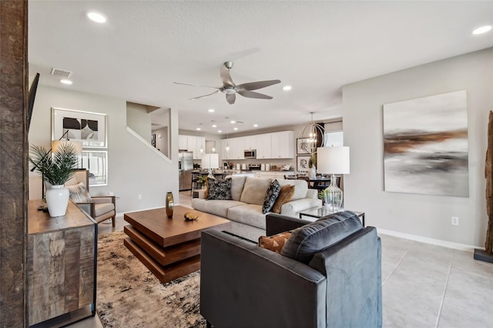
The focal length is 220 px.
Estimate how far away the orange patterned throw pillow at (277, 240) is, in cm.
133.3
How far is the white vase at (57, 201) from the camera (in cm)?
178.1
